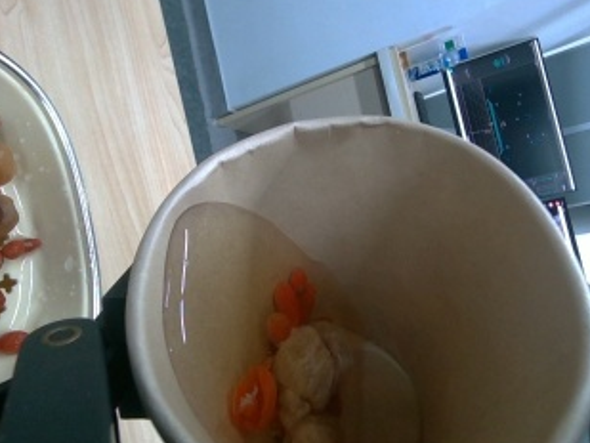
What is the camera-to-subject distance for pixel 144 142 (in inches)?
15.79

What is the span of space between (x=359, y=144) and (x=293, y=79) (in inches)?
59.87

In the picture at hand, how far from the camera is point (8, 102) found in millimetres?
161

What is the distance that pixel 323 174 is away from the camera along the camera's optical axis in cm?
10.1

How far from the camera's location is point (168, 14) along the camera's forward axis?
5.044 ft

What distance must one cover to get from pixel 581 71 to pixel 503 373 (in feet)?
7.201

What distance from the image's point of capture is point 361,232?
11.2 cm

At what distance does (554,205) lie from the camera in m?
1.612

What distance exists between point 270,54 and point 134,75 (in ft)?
4.092

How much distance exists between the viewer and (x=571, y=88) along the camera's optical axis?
1.801 meters

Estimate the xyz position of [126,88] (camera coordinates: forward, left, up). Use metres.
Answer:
(0.396, 0.160, 0.127)

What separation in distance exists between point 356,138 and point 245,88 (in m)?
1.605

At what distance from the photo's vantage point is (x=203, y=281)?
9.0 cm

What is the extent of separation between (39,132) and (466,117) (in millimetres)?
1809

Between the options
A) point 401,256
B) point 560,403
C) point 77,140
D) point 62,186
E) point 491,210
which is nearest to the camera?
point 560,403

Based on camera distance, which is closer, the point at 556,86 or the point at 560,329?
the point at 560,329

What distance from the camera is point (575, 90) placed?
1.796m

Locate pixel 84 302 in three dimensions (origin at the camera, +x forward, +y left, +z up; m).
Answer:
(0.165, 0.084, -0.032)

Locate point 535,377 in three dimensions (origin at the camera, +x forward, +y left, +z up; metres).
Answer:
(0.072, -0.043, -0.028)

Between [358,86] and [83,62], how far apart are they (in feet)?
4.022

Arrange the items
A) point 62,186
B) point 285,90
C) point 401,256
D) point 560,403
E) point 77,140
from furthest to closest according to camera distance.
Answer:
point 285,90 > point 77,140 > point 62,186 > point 401,256 > point 560,403

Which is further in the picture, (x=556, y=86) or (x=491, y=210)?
(x=556, y=86)

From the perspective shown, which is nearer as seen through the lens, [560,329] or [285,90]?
[560,329]
